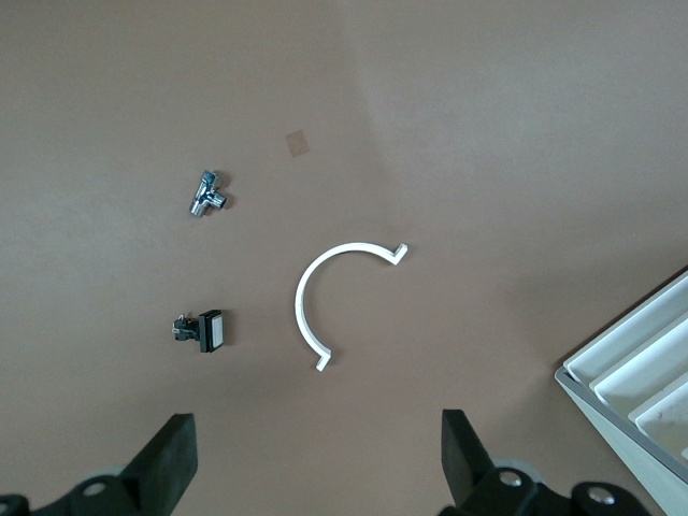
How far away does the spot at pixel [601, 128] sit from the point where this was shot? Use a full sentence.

The spot at pixel [601, 128] has a depth from the camera of 52.8 cm.

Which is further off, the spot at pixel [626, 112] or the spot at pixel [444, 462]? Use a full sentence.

As for the spot at pixel [626, 112] and the spot at pixel [444, 462], the farther away is the spot at pixel [626, 112].

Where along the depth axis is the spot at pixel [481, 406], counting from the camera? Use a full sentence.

Along the camera's viewing axis, the spot at pixel [481, 406] is 57.2 cm out.

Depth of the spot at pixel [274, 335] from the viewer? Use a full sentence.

Relative to the camera, the spot at pixel [274, 335] sits at a depth of 56.4 cm.

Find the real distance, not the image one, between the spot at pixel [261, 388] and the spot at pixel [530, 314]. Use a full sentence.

Between the spot at pixel [261, 388] and the spot at pixel [530, 314], the distance is 37.8 cm.

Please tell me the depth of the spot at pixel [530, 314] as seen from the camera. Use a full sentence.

As far as I can tell, the spot at pixel [530, 314] is 55.7 cm from the camera.

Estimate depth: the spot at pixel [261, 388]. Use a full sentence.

From where the picture was taken, the spot at pixel [261, 388] is about 57.2 cm away.

